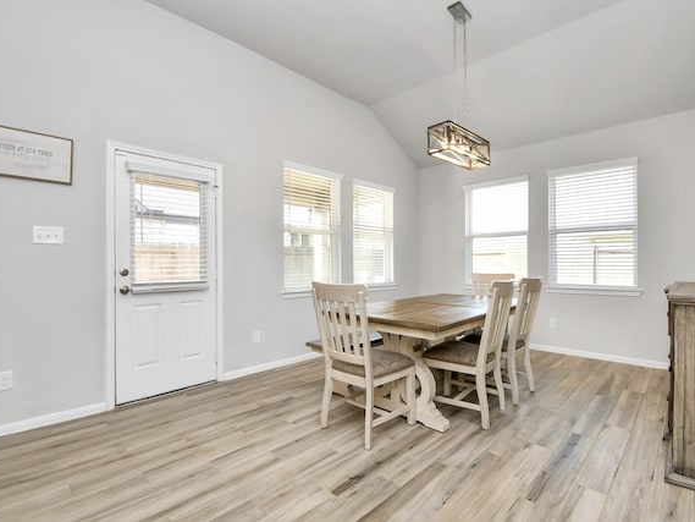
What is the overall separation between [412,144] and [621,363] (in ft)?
12.4

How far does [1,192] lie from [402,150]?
459cm

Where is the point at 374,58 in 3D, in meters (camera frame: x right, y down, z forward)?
(0.29, -2.14, 3.86)

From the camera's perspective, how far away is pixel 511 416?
2623 millimetres

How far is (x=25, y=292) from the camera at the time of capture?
2546 millimetres

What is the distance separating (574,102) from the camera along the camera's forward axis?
12.9 feet

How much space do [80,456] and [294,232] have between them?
267 cm

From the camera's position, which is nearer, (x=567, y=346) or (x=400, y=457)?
(x=400, y=457)

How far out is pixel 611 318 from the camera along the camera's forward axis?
4069 mm

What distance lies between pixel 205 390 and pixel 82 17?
3082 millimetres

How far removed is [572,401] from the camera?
114 inches

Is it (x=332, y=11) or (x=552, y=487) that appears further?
(x=332, y=11)

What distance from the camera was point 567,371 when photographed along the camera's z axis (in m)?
3.69

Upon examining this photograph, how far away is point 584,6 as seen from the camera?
3010 mm

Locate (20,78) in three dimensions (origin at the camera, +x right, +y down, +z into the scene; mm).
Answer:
(-2220, -1236, 2523)

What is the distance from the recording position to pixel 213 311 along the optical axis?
3466mm

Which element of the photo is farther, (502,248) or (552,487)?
(502,248)

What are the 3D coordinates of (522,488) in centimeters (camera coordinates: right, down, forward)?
(87, 113, 180)

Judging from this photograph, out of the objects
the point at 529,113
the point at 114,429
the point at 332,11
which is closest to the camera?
the point at 114,429

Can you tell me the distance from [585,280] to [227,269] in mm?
4047

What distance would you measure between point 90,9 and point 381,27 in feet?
7.65

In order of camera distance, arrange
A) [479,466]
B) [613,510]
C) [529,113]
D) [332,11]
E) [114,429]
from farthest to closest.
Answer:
1. [529,113]
2. [332,11]
3. [114,429]
4. [479,466]
5. [613,510]

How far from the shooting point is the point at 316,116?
437 cm
